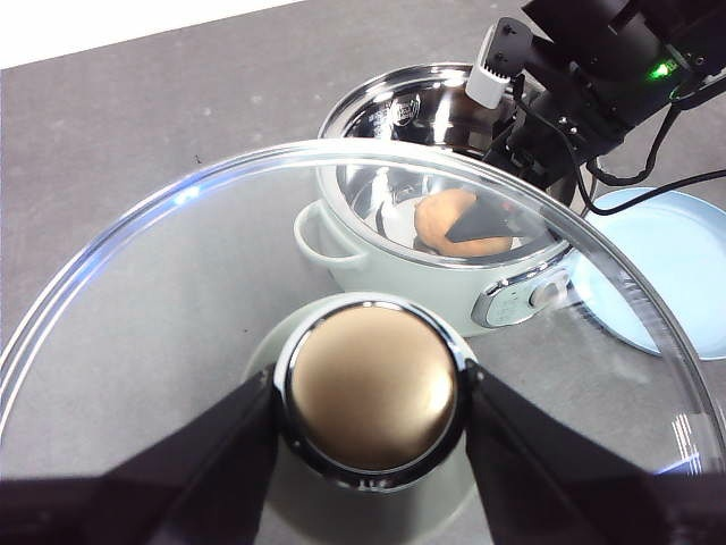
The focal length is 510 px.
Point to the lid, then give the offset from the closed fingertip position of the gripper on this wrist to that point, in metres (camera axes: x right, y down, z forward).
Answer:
[227, 262], offset (-0.148, -0.038, 0.398)

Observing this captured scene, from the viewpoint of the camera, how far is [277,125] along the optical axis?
2.153 feet

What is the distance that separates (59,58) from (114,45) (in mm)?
78

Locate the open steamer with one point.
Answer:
(374, 244)

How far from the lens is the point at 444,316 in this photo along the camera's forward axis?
0.419 metres

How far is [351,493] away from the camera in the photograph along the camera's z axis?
0.381ft

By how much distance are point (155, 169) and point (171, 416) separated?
1.034 ft

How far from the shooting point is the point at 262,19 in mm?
786

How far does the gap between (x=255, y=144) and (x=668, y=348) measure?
56.6 centimetres

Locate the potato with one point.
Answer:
(446, 215)

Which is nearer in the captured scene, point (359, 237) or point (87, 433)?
point (359, 237)

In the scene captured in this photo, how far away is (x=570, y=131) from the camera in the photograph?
0.341 meters

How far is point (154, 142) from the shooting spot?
0.645 metres

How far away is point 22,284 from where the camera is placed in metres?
0.531

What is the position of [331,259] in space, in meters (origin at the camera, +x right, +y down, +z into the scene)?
(-0.031, -0.011, 0.397)

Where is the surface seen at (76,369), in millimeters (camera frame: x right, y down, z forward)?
(-268, 88, 471)

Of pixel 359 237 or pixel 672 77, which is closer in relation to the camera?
pixel 672 77

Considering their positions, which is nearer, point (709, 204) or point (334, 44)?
point (709, 204)

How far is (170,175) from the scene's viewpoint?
61.4 cm

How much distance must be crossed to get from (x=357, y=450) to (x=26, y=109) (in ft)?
2.558
